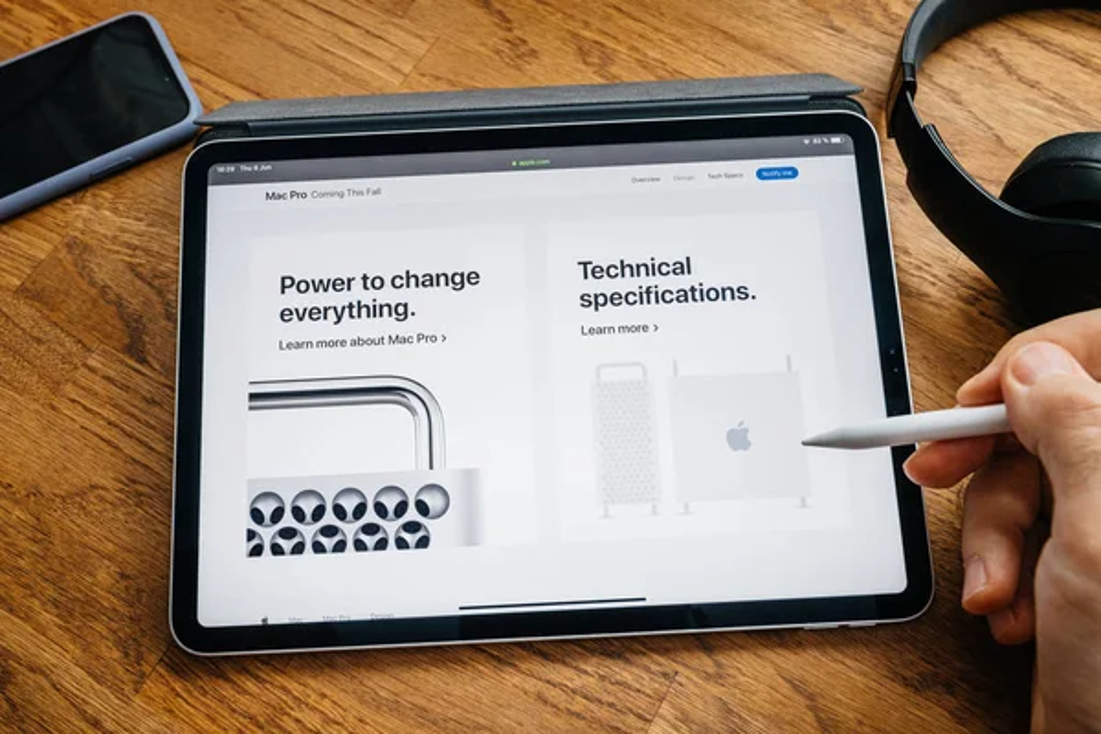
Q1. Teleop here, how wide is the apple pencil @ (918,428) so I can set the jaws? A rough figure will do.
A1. I'd say 1 cm.

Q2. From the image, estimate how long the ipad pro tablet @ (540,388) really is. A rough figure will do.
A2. close to 25 cm

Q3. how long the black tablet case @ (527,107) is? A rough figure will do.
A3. It measures roughly 24 cm.

